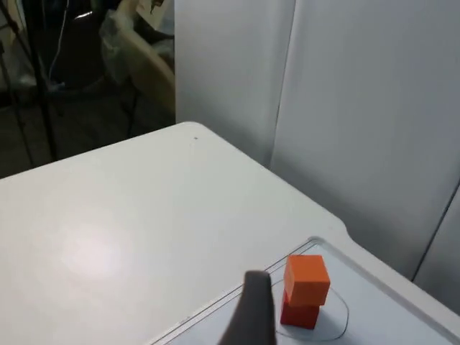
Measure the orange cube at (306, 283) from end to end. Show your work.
Physical span ≈ 6.6 cm
Endpoints: (306, 255), (306, 305)
Span in the image = 305 - 255 = 50 px
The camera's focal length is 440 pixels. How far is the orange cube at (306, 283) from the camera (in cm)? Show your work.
Depth = focal length · physical span / span in the image = 440 · 6.6 / 50 = 58.1 cm
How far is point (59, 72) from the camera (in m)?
2.93
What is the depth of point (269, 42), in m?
0.89
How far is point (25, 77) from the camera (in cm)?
251.8
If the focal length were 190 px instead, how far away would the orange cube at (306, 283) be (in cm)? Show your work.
Depth = focal length · physical span / span in the image = 190 · 6.6 / 50 = 25.1 cm
